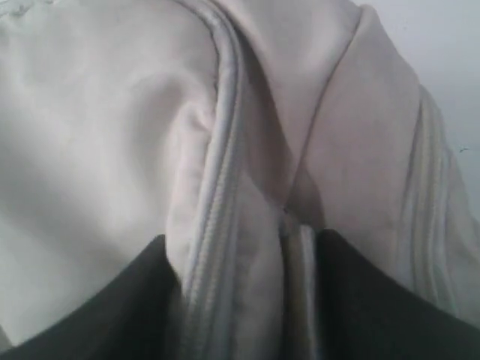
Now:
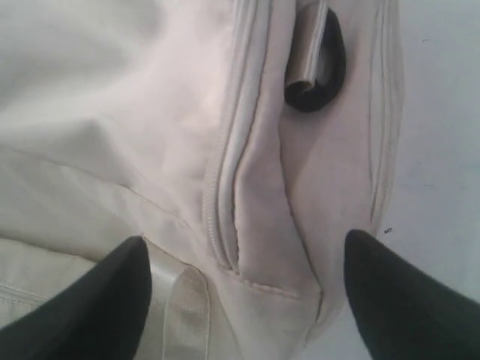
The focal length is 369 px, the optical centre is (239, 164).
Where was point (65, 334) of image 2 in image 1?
on the gripper
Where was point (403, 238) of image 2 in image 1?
out of view
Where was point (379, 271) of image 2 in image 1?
on the gripper
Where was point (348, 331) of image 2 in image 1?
out of view
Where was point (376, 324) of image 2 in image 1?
on the gripper
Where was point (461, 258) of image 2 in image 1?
out of view
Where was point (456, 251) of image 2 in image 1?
out of view
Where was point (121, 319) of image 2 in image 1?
on the gripper
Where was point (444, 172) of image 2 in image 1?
out of view
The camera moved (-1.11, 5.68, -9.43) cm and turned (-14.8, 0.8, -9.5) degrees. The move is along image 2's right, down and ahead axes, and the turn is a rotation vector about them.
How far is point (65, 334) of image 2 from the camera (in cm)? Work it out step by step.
Same point in image 1: it moves with the camera, so can't triangulate
Estimated depth ≈ 7.0 cm
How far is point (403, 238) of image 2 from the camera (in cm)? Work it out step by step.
Same point in image 1: out of view, so can't triangulate
Estimated depth ≈ 32.2 cm
